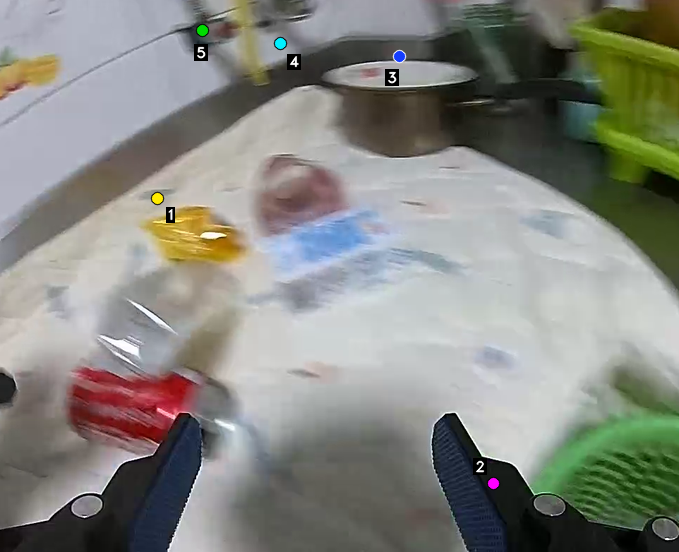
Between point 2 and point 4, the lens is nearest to point 2.
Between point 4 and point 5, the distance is 0.152 m.
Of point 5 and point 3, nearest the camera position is point 5.
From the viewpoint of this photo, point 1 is 0.523 m away.
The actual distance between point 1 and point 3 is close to 0.422 m.
